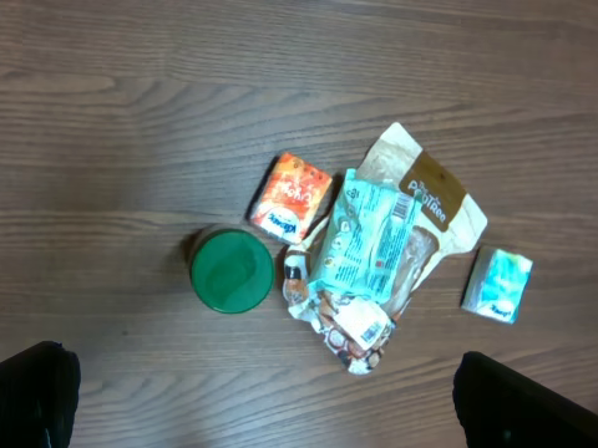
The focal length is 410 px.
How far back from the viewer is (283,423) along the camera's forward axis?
423 mm

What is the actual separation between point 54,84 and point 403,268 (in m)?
0.370

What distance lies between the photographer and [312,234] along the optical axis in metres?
0.395

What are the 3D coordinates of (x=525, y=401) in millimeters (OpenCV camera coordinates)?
(40, 32, 75)

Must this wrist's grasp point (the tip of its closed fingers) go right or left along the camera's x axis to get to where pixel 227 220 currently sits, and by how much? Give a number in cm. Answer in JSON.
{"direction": "left", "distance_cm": 6.1}

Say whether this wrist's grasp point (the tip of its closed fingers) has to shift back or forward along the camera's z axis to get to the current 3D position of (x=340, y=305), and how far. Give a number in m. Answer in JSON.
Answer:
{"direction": "forward", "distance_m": 0.300}

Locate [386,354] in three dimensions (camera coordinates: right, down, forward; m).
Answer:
(0.095, 0.142, 0.452)

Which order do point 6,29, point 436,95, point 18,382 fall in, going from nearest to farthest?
point 18,382 < point 6,29 < point 436,95

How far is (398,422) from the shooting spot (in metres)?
0.462

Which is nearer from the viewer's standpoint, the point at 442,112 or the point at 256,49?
the point at 256,49

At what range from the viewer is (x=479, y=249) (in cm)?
47.6

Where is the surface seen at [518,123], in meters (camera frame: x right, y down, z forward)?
(0.248, -0.114, 0.480)

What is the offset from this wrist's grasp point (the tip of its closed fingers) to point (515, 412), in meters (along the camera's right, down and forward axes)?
(0.049, 0.001, -0.017)

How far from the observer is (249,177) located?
396 millimetres

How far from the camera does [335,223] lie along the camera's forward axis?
39.0 cm

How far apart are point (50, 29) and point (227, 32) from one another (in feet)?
0.515

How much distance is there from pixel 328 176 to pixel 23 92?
0.283m

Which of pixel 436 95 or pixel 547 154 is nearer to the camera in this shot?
pixel 436 95

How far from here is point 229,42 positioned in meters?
0.382

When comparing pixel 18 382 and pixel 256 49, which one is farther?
pixel 256 49

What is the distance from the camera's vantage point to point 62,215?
1.144 feet

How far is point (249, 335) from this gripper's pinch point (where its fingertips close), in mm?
324

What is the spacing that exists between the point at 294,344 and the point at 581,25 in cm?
49.1

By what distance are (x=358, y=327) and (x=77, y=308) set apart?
267mm

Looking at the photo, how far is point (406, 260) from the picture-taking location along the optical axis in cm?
41.6

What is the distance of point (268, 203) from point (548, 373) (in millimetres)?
414

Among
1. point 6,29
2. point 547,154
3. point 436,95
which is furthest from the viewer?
point 547,154
